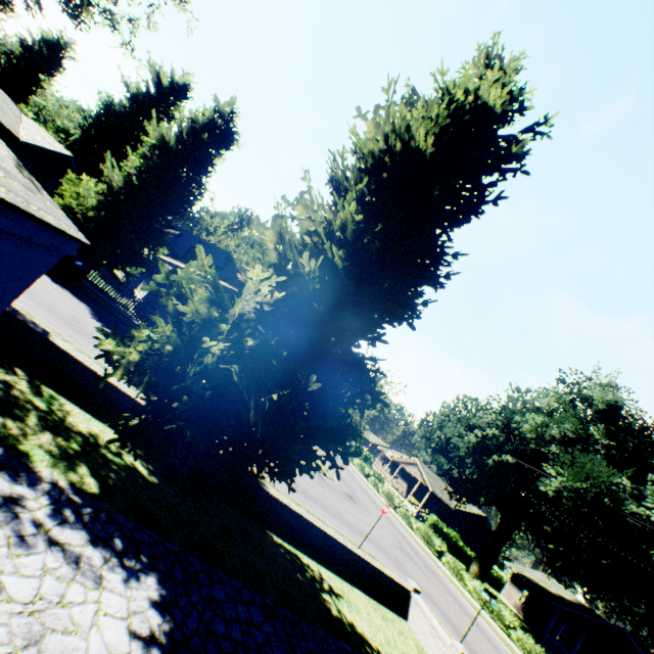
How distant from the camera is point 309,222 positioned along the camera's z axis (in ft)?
32.1

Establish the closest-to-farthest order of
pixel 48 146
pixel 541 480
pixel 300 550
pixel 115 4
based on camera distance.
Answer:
pixel 300 550 → pixel 115 4 → pixel 541 480 → pixel 48 146

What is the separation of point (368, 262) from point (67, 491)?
8.03 metres

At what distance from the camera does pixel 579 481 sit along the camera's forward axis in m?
24.6

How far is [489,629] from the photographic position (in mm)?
20109

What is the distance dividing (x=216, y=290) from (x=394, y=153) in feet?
19.5

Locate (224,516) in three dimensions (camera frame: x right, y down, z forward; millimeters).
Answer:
(-2765, 5104, 8805)

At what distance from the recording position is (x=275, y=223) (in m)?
8.19

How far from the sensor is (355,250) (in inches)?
338

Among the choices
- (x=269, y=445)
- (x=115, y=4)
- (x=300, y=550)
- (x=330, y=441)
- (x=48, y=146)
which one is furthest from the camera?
(x=48, y=146)

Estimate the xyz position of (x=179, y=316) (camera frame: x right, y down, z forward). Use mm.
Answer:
(-3835, -279, 8492)

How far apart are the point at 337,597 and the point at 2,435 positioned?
930cm

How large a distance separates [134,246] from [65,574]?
20726 mm

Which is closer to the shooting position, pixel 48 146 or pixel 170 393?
pixel 170 393

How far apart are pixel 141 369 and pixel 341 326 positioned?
506 centimetres

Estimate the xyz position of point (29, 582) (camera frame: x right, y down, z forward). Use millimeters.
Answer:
(-3683, 3165, 4043)

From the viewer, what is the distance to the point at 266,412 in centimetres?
697

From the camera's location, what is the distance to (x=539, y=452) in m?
29.3

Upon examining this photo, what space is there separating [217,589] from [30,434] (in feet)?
15.2

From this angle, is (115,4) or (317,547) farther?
(115,4)

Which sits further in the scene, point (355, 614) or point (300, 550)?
point (300, 550)

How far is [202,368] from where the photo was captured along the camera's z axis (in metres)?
6.04

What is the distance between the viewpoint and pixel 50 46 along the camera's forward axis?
125ft
